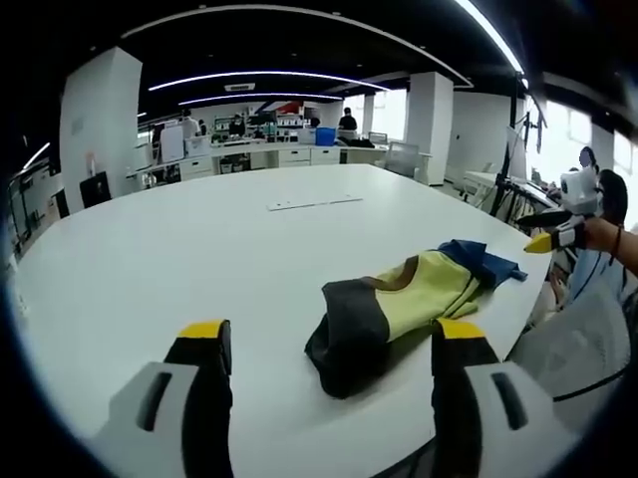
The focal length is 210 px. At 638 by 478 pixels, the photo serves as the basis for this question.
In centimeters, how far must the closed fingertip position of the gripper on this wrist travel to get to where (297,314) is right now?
14.5

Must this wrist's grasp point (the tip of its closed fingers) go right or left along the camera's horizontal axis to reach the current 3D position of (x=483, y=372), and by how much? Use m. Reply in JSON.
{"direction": "right", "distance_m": 0.061}

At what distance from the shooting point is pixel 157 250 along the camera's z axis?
34.5 centimetres

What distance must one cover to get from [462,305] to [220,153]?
8.265ft

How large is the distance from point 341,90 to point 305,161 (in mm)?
5401

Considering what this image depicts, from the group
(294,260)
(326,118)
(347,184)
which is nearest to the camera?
(294,260)

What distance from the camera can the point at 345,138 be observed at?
2824mm

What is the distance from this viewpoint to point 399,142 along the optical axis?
9.493 feet

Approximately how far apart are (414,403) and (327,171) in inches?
39.85

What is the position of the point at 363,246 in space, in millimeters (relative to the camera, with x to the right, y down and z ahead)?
(69, 24, 411)

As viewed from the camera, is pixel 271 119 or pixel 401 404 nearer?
pixel 401 404

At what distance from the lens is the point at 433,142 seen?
12.567 ft

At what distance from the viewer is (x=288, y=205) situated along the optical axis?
58.3cm

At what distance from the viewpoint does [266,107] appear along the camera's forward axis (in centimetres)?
593.6

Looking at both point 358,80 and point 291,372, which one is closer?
point 291,372

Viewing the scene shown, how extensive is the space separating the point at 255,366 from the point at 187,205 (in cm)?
60.6

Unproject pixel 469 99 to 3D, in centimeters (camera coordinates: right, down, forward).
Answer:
(346.8, -333.1, 350.6)

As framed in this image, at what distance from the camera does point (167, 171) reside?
304.6 cm

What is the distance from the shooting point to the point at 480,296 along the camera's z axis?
276 millimetres

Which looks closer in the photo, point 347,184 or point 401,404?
point 401,404

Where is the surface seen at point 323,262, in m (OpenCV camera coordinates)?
(-0.008, 0.048, 0.358)

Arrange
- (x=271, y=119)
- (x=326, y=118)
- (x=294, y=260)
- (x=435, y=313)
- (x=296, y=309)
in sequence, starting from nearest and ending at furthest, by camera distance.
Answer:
1. (x=435, y=313)
2. (x=296, y=309)
3. (x=294, y=260)
4. (x=271, y=119)
5. (x=326, y=118)

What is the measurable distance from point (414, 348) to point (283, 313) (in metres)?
0.169

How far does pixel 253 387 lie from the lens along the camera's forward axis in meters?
0.158

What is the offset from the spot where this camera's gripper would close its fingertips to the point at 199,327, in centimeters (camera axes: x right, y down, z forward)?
(-6.3, -0.3, -3.9)

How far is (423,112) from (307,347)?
196.44 inches

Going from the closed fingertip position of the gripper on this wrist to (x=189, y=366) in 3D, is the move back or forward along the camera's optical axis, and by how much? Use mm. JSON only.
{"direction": "back", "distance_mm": 67}
